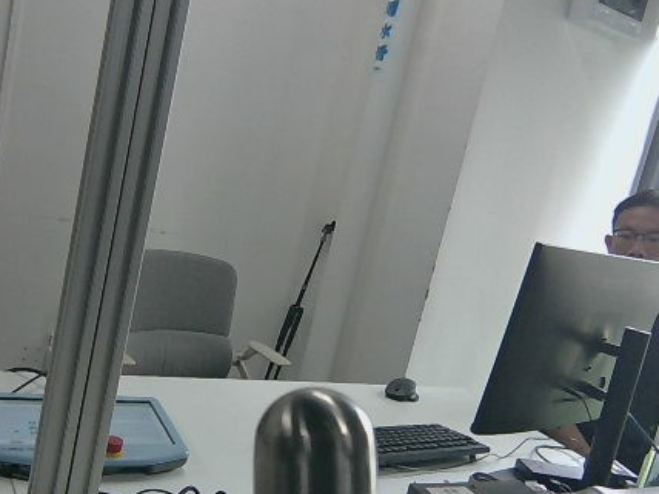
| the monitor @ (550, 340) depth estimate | 120.4 cm. |
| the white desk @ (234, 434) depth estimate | 125.6 cm. |
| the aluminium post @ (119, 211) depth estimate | 61.4 cm. |
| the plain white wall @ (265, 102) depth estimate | 284.0 cm. |
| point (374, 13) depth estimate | 300.6 cm. |
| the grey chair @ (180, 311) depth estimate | 224.3 cm. |
